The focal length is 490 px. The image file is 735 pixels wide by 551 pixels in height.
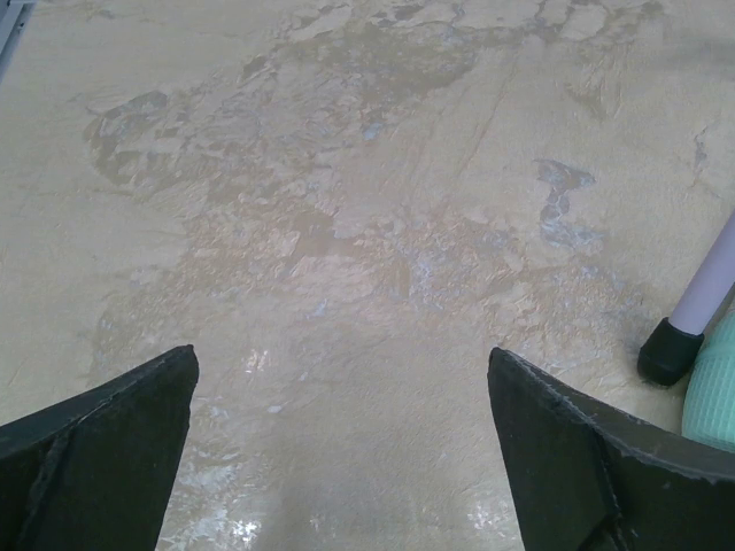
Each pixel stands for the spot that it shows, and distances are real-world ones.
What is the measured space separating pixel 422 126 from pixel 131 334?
0.20 metres

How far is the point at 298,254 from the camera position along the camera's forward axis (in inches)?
10.08

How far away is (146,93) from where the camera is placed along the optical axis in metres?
0.32

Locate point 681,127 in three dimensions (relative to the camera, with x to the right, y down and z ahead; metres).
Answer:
(0.184, -0.087, 0.288)

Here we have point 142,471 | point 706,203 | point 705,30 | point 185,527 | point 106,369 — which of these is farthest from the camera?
point 705,30

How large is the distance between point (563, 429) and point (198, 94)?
30.2cm

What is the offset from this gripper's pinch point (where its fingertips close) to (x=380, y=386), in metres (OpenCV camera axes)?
(0.014, 0.024, 0.074)

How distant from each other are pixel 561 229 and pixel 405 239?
0.267 feet

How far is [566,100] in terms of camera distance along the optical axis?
0.30 m

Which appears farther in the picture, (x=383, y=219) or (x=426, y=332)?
(x=383, y=219)

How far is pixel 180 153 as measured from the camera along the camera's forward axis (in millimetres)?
292

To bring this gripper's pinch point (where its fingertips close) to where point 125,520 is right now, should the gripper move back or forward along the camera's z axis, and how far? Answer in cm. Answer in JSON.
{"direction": "back", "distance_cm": 4.5}

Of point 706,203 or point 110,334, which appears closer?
point 110,334

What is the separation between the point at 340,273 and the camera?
250 mm

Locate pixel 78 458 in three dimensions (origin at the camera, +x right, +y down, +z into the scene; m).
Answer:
(-0.051, 0.032, 0.086)

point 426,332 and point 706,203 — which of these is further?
point 706,203

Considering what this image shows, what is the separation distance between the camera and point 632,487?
6.9cm

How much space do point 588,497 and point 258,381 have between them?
0.548 feet

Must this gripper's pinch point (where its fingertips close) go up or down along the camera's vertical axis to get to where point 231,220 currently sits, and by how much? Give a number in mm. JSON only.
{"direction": "up", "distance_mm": 55}

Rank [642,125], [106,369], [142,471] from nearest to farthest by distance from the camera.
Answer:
[142,471], [106,369], [642,125]

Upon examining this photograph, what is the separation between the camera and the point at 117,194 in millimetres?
279

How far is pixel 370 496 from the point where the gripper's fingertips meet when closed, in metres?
0.08

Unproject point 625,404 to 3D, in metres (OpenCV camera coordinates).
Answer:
(0.113, 0.056, 0.214)

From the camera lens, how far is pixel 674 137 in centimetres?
28.4

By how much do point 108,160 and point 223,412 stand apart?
0.568 ft

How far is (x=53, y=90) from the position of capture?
0.32 m

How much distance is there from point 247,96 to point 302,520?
24.6 centimetres
